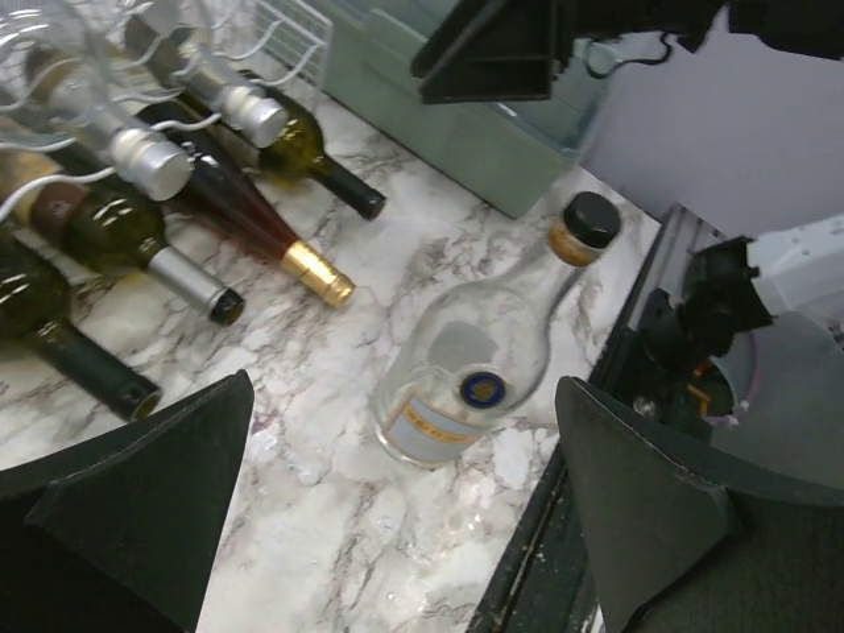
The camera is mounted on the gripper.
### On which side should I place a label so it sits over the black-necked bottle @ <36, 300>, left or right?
Left.

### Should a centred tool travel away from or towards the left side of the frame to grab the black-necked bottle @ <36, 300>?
Towards.

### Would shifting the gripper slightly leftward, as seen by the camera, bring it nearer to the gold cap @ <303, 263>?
Yes.

